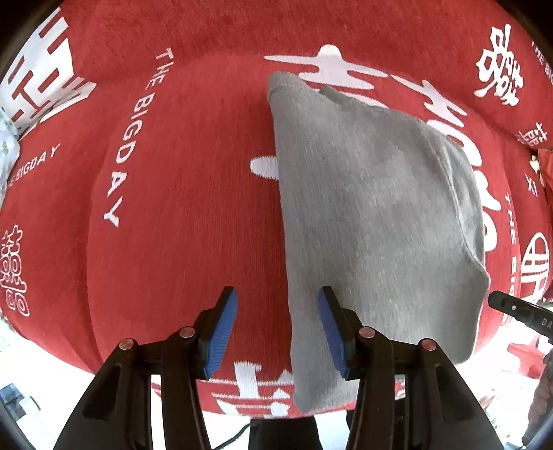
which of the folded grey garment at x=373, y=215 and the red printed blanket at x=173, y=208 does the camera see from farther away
the red printed blanket
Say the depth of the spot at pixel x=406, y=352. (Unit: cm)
around 6.0 centimetres
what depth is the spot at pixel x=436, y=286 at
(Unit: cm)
around 14.1 centimetres
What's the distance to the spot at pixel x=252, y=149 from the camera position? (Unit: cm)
around 19.8 centimetres
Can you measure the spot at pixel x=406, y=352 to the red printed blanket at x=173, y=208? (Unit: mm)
around 211 millimetres
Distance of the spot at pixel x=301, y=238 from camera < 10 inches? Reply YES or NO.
YES
